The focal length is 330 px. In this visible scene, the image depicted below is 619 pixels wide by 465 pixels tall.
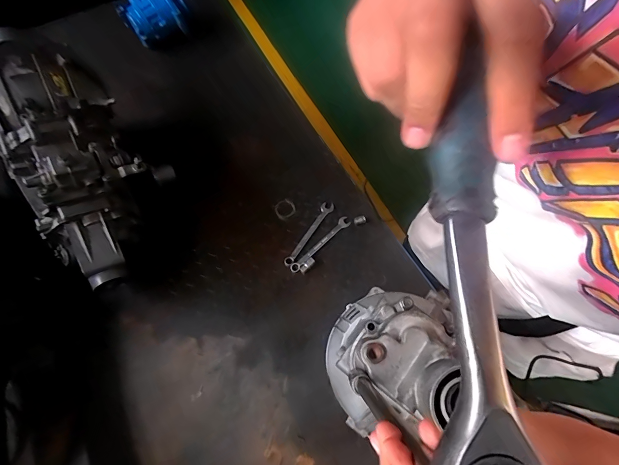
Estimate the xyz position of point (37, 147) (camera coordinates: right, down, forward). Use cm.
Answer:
(-54.4, -17.0, 67.1)

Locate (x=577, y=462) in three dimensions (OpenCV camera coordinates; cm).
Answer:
(12.9, 11.1, 16.1)

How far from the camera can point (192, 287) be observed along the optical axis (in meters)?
0.76

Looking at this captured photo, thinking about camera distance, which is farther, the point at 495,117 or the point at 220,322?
the point at 220,322

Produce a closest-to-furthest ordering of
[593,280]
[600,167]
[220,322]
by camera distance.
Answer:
[600,167] → [593,280] → [220,322]

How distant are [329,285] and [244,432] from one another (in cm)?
33.9

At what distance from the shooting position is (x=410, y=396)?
0.32 metres

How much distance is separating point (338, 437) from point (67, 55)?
3.254 ft

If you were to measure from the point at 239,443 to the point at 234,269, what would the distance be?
13.78 inches

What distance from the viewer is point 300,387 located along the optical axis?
2.254ft

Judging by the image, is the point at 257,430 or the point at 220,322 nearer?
the point at 257,430

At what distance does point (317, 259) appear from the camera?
0.79 meters

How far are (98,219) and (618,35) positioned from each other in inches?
30.81

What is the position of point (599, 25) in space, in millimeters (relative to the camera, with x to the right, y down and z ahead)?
(191, -136, 220)

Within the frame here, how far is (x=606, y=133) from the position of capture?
0.24 metres

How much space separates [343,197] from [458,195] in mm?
697

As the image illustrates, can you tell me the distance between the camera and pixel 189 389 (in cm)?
68.0

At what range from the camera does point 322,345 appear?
28.49 inches

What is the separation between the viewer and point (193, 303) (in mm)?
750

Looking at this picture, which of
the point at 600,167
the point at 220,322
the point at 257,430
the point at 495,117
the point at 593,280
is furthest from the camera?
the point at 220,322

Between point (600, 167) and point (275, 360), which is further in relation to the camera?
point (275, 360)

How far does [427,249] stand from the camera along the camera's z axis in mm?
722

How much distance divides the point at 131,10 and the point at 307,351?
1.06m
